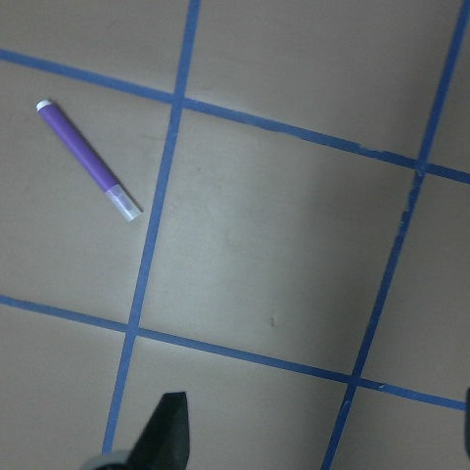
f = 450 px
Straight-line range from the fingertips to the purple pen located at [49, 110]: 387 millimetres.
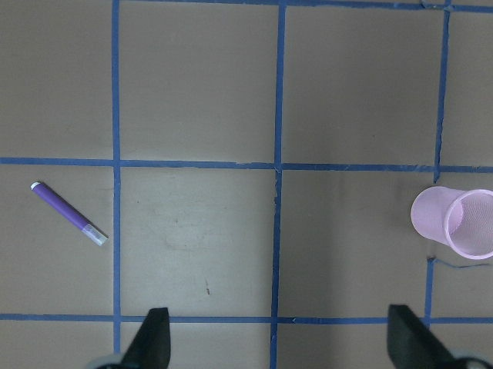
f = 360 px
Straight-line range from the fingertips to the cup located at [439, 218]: 378 millimetres.
